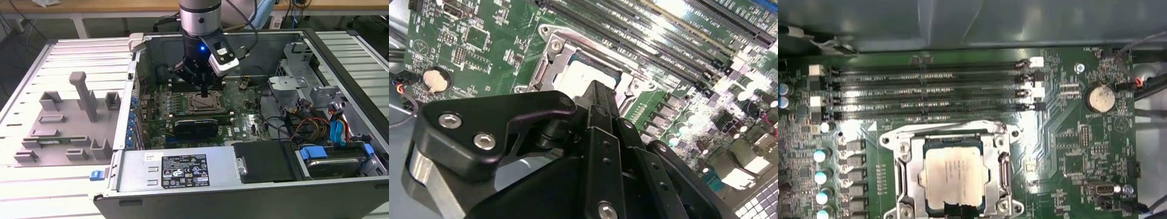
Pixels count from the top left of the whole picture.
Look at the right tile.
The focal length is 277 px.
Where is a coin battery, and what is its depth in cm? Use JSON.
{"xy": [1101, 98], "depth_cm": 20.4}
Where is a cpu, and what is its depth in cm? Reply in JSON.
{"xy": [954, 173], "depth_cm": 19.5}
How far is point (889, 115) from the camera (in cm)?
19.9
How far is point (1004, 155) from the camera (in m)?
0.200
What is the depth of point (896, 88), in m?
0.198
